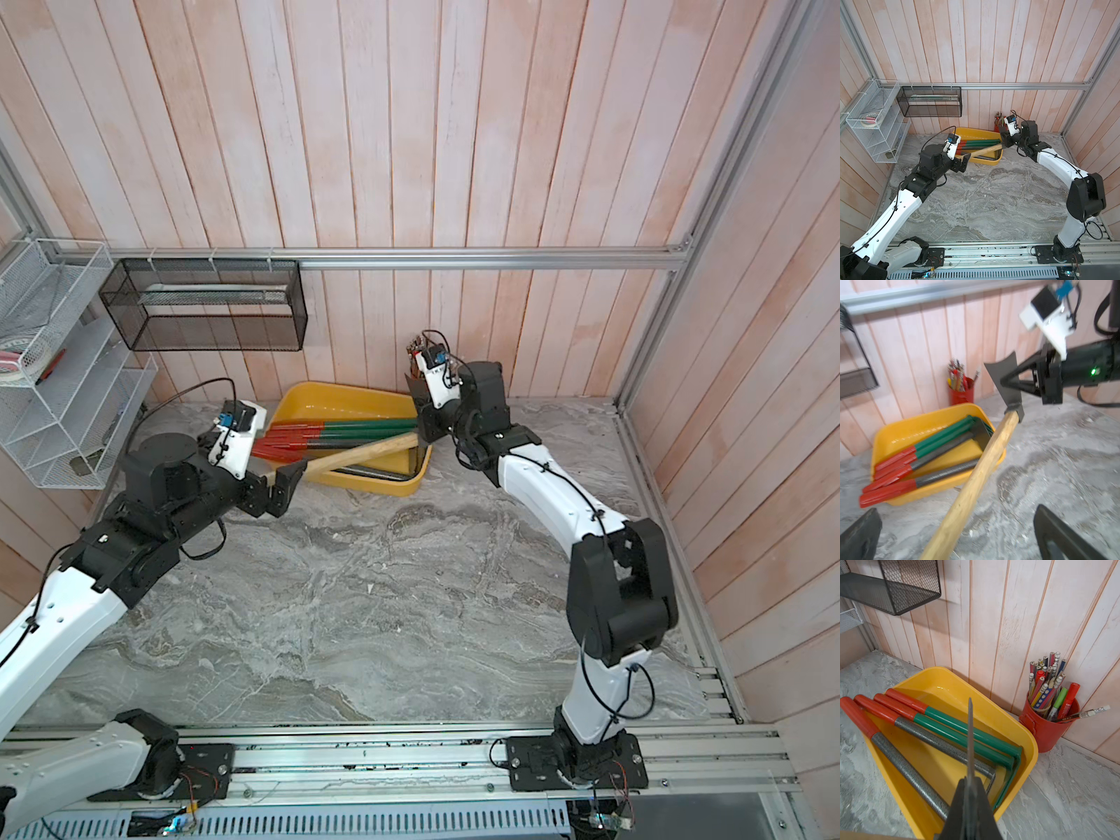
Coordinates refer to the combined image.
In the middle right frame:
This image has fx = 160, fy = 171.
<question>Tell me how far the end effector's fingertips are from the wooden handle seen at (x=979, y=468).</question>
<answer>13.9 centimeters.</answer>
